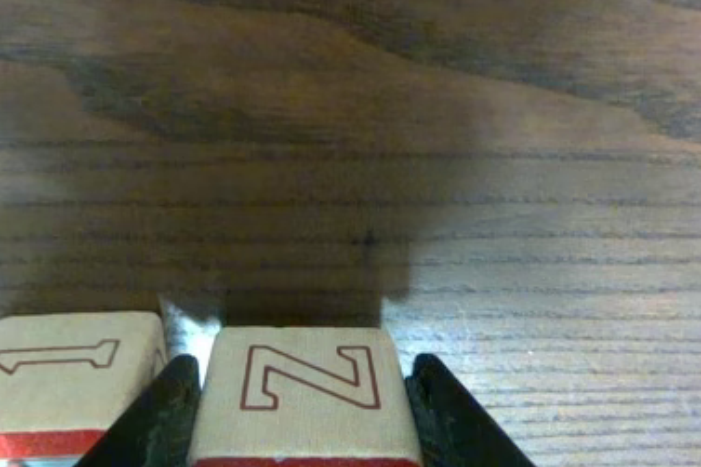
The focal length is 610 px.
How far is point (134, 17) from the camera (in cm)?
9.1
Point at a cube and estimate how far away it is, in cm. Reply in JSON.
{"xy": [304, 440], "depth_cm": 7.4}
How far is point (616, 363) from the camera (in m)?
0.115
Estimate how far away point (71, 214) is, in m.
0.100
